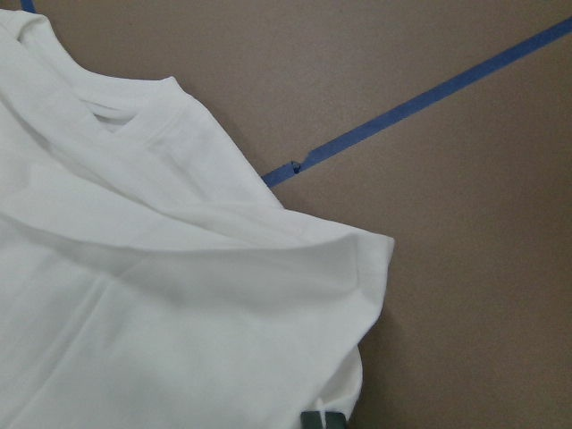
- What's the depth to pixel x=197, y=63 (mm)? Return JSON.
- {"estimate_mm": 303}
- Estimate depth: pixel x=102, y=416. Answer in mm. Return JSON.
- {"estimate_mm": 208}
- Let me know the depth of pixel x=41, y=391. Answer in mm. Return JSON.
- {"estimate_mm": 213}
